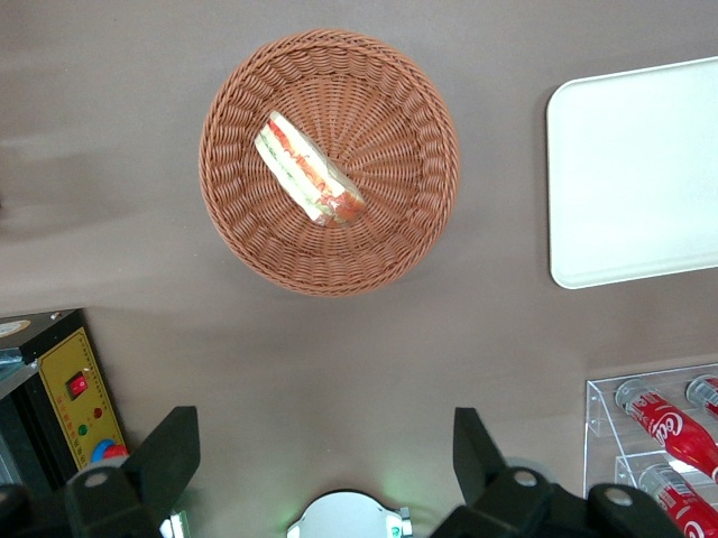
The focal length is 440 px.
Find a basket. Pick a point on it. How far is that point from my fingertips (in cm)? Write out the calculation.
Where the fingertips would meet: pixel (329, 414), depth ≈ 16.3 cm
Basket: pixel (352, 92), depth ≈ 50.1 cm
Ahead = object depth - fingertip depth = 50.1 - 16.3 = 33.8 cm
Right of the fingertips ≈ 0.1 cm
Down from the fingertips ≈ -26.3 cm
Total distance = sqrt(ahead^2 + right^2 + down^2) = sqrt(33.8^2 + 0.1^2 + (-26.3)^2) = 42.8 cm
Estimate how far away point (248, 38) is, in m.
0.49
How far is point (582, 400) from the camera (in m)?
0.66
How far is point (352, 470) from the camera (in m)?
0.68
